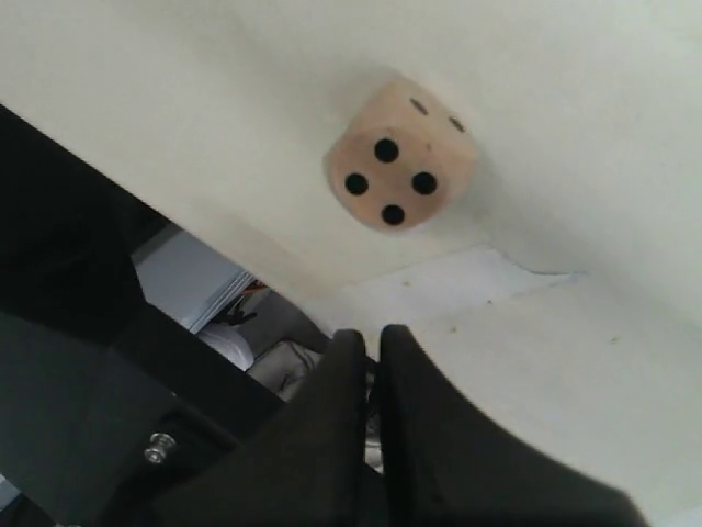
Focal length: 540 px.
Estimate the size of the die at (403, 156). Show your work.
Actual span ≈ 3.9 cm
Endpoints: (349, 212), (449, 111)
Apparent span = √((449 - 349)² + (212 - 111)²) = 142 px
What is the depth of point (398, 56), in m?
0.143
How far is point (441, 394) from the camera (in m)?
0.085
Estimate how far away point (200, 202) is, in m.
0.178
